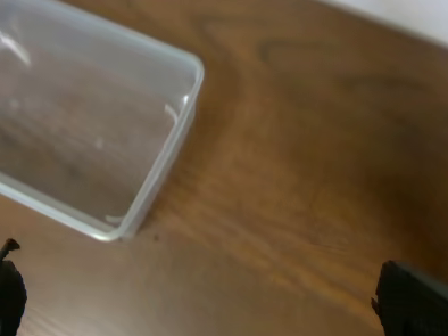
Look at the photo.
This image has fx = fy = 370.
[INFO] the container at <34, 95> ahead of fingertips along the gripper's axis: 36.6 cm
[INFO] lateral move to align with the container at <34, 95>: 20.1 cm to the left
